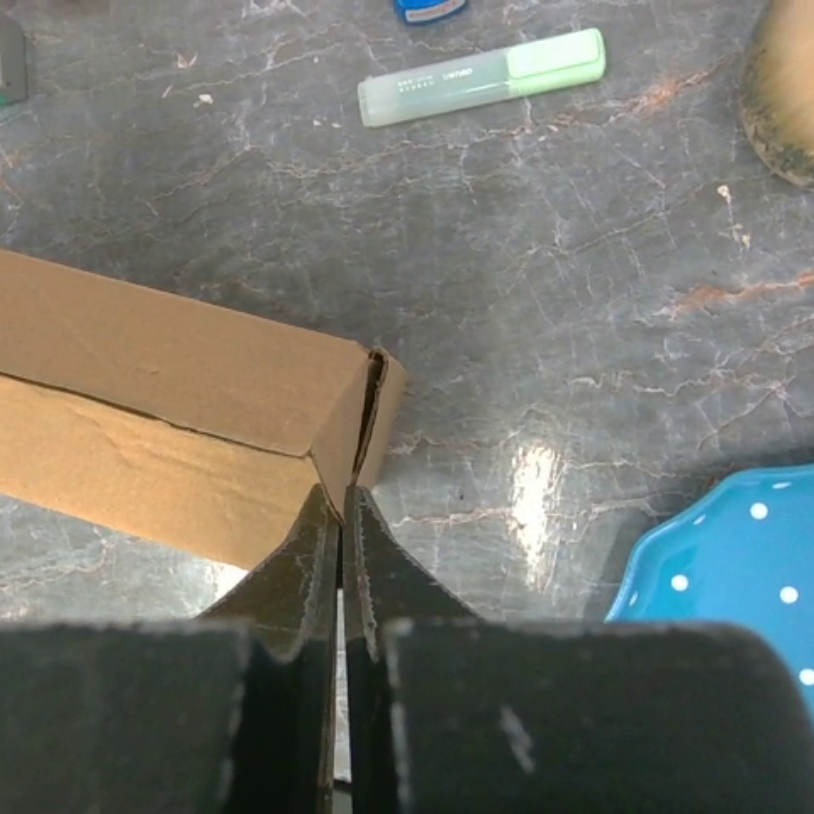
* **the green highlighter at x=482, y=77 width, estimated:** 2 cm
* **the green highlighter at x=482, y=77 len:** 12 cm
